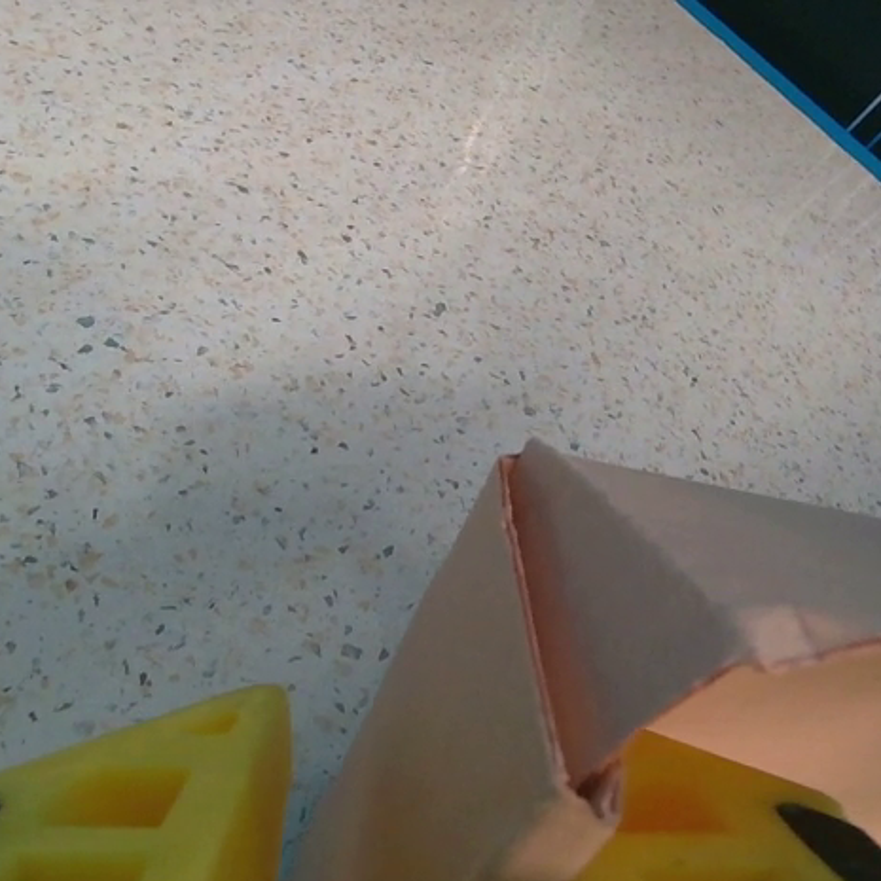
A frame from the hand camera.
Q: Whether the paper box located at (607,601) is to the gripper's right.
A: yes
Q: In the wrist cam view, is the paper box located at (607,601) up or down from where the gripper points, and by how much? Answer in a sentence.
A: The TCP, moving up or down in the tool frame to center on the paper box located at (607,601), needs to go 34 millimeters up.
